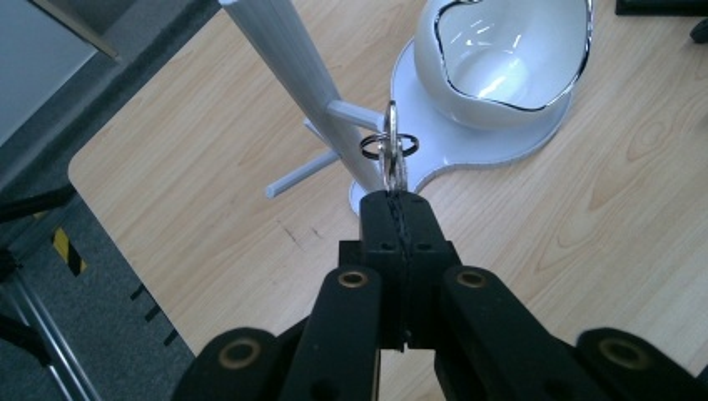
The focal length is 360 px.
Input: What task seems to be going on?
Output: Moving metal rings at a peg stand
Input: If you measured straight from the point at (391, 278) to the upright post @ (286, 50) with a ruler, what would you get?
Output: About 9.2 centimeters.
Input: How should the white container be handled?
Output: Grip it gently and keep it level, since it looks smooth and may be breakable.
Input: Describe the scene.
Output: A black gripper holds a small metal ring or keyring above a light wood-grain table. Beneath it is a pale stand with a post and short pegs, next to a shiny white bowl-like container with a dark wavy rim. Dark grey flooring with a piece of yellow and black tape is visible beyond the table's edge.
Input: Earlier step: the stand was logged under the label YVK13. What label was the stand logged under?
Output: The stand was logged under the label YVK13.
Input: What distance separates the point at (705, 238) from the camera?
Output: Around 28.7 centimeters.
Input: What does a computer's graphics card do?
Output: It processes and produces the images shown on the display.
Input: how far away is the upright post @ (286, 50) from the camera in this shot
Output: It's about 13.0 centimeters away.
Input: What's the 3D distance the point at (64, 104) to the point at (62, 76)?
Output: Close to 9.5 centimeters.
